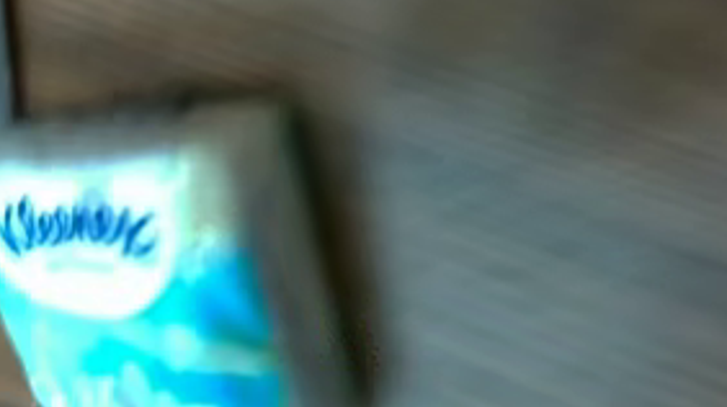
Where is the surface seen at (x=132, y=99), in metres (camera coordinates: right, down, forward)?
(-0.039, -0.017, 0.138)

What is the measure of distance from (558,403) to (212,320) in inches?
2.41

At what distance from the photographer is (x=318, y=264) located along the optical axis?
0.139 metres

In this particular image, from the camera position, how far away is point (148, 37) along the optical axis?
131 mm

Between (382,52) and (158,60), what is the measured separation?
0.037 meters

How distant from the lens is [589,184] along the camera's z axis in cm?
12.2

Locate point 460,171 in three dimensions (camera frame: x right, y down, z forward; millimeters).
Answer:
(14, -5, 127)

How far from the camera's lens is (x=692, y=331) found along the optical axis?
0.128 metres

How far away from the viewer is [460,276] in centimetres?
13.5

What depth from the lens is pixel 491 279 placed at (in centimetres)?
13.4

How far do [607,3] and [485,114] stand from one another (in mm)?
21

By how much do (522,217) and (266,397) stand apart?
4.6cm

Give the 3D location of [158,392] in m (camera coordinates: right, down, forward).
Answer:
(-0.031, 0.028, 0.121)

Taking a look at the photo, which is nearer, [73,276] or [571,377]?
[73,276]

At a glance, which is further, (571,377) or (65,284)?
(571,377)

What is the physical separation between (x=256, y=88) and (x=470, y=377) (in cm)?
6.0

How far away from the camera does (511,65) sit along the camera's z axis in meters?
0.118

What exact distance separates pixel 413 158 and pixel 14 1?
7.1cm

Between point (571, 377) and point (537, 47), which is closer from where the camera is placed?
point (537, 47)

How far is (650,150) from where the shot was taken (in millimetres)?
118

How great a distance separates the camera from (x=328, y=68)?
12.5 cm
